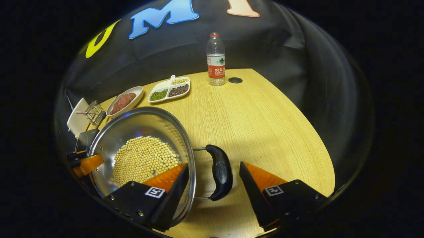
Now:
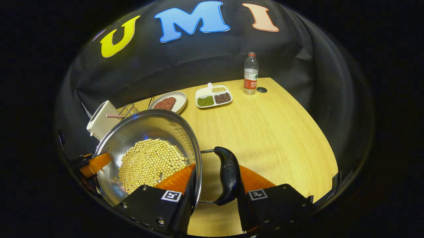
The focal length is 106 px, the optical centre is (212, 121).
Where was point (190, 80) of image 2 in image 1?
[155, 74]
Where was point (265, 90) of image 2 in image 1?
[240, 81]
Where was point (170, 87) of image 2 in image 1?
[134, 82]
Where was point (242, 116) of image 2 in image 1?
[194, 112]
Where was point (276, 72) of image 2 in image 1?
[259, 62]
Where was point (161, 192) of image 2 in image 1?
on the gripper
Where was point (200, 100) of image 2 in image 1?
[154, 94]
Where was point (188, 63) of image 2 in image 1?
[152, 56]
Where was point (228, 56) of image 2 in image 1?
[195, 44]
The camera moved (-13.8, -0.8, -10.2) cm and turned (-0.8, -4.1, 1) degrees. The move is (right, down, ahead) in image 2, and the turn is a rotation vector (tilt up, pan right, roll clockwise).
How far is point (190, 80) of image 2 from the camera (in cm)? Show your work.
Match in image 1: (155, 74)
Lens distortion: too large to triangulate
Depth ≈ 54.8 cm
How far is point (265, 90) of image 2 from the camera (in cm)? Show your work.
Match in image 1: (240, 81)
Lens distortion: too large to triangulate
Depth ≈ 46.9 cm
